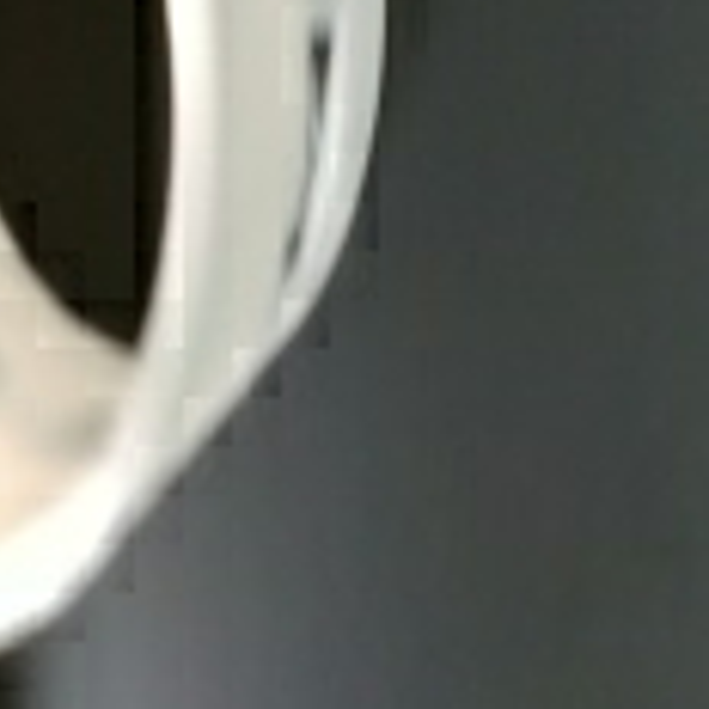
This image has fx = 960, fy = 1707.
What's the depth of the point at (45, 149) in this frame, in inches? The camera is 7.8 in from the point at (45, 149).
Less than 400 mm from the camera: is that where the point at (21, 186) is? yes
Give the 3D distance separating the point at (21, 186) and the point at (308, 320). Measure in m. I get 0.060 m.
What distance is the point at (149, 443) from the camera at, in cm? Roughly 10.5 cm from the viewpoint.
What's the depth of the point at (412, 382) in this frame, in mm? The point at (412, 382) sits about 201 mm away.
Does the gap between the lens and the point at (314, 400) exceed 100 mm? yes
